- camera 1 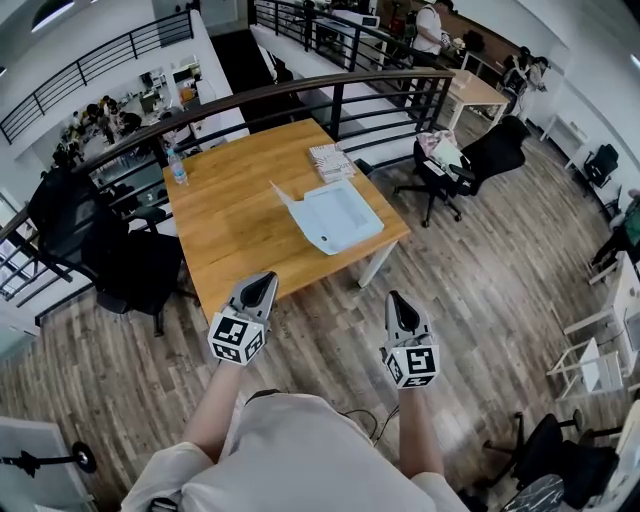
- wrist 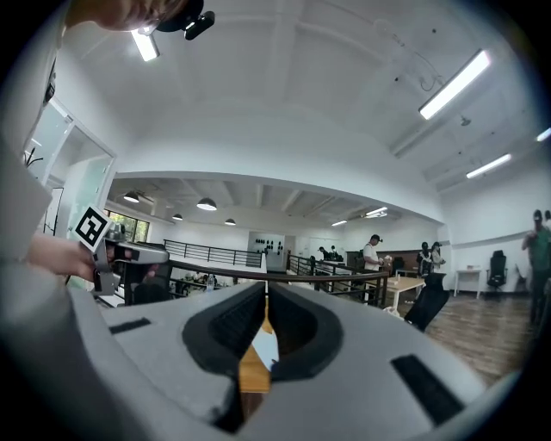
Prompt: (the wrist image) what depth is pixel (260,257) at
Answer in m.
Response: 7.26 m or so.

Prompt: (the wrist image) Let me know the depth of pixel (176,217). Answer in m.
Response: Somewhere near 5.89 m.

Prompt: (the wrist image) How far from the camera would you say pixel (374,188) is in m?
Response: Pixel (374,188) sits about 1.80 m away.

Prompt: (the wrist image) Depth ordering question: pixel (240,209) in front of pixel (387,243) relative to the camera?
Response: no

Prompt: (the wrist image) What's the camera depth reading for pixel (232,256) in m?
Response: Maybe 7.13 m.

